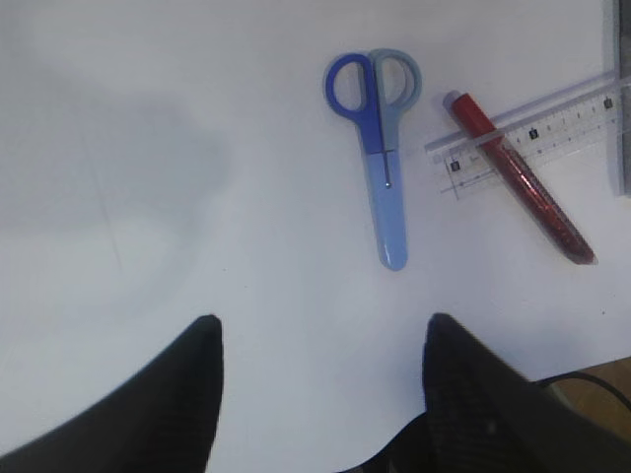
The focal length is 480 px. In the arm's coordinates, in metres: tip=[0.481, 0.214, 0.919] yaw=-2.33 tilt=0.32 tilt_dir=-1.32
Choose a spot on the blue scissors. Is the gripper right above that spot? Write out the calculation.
Blue scissors: at (380, 159)
Going straight down, the gripper lands at: (273, 250)
Gap right in the image ~ 0.057 m
Gap up in the image ~ 0.052 m
Image right, in the arm's axes = (cos(yaw), sin(yaw)) = (cos(-2.33), sin(-2.33)) = (-0.688, -0.725)
Image up, in the arm's axes = (-sin(yaw), cos(yaw)) = (0.725, -0.688)
Move = gap right * image right + gap up * image up = 0.057 * (-0.688, -0.725) + 0.052 * (0.725, -0.688) = (-0.002, -0.077) m
New position = tip + move = (0.481, 0.214) + (-0.002, -0.077) = (0.479, 0.137) m
Length of the move = sqrt((-0.002)**2 + (-0.077)**2) = 0.077 m
Lined up (within 0.02 m)? 0.077 >= 0.02, so no
